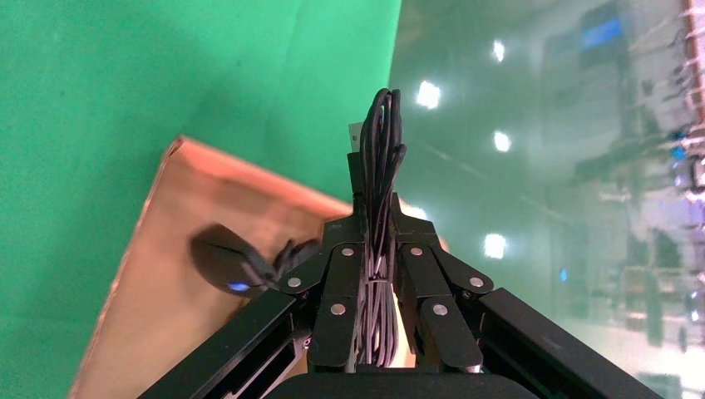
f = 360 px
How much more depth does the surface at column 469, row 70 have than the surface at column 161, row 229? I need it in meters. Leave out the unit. 1.482
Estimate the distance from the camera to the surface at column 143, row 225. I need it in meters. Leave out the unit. 0.286
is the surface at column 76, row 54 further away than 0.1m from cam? yes
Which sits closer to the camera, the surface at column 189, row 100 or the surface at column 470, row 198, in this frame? surface at column 189, row 100
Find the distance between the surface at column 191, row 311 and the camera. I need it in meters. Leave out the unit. 0.302
